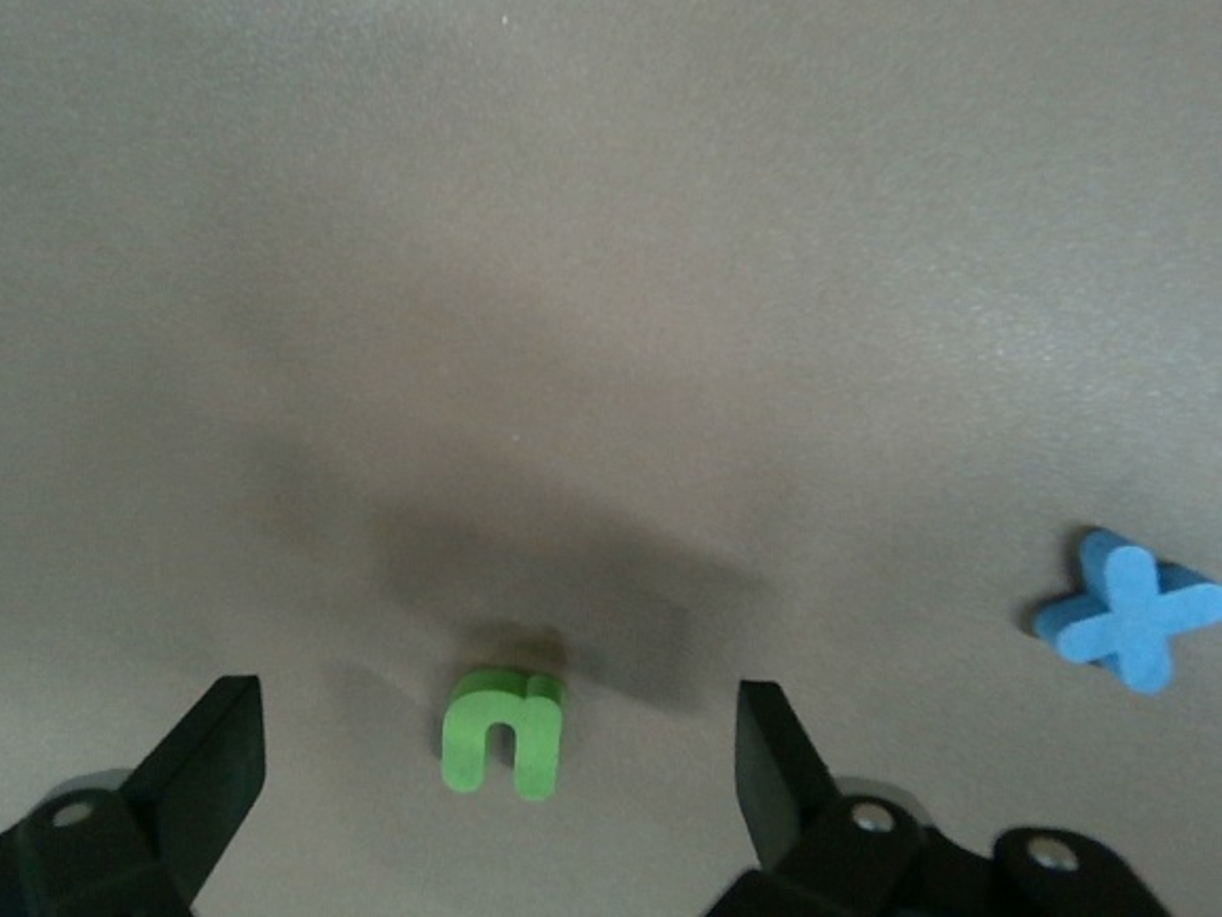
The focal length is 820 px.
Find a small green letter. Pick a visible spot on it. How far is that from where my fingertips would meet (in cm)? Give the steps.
Where the fingertips would meet: at (499, 728), depth ≈ 16.4 cm
Small green letter: at (513, 699), depth ≈ 15.8 cm
Forward = object depth - fingertip depth = 15.8 - 16.4 = -0.6 cm
Right of the fingertips ≈ 0.3 cm
Down from the fingertips ≈ -0.8 cm
Distance = √(forward² + right² + down²) = √((-0.6)² + 0.3² + (-0.8)²) = 1.0 cm
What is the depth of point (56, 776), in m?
0.179
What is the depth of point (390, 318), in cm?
14.7
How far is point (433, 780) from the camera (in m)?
0.172
